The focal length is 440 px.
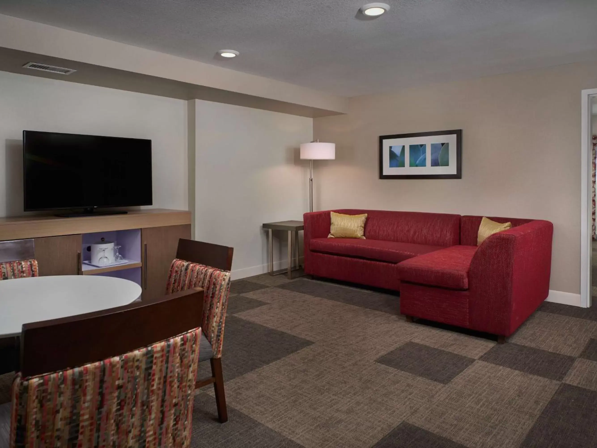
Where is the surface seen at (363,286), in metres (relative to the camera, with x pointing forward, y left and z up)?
(4.86, -0.72, -0.69)

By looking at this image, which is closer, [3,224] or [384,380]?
[384,380]

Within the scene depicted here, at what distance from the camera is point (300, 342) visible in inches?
126

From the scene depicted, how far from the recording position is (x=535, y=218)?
169 inches

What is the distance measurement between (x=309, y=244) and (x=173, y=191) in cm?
163

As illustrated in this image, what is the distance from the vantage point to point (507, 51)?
148 inches

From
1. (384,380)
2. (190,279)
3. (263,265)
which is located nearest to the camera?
(190,279)

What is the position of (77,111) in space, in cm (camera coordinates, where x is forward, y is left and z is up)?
(397, 198, 101)

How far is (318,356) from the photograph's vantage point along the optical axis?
2.95 meters

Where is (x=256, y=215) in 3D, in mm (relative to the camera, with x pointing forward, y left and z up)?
(5478, 516, 101)

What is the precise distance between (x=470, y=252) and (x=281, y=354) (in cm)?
209

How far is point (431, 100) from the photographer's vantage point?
16.2 ft

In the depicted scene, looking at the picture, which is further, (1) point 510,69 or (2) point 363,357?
(1) point 510,69

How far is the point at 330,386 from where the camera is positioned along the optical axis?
2519 millimetres

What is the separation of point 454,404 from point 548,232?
235 cm

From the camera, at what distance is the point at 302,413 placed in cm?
223

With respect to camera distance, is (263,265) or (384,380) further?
(263,265)

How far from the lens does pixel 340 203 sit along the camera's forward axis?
5963 millimetres

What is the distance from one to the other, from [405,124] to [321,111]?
1075 mm

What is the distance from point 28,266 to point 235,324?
5.36 ft

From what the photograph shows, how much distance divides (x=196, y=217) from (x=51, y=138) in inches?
63.7

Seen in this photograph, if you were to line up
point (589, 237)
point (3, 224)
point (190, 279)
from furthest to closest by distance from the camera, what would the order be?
1. point (589, 237)
2. point (3, 224)
3. point (190, 279)

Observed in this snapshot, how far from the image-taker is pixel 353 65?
13.6 ft
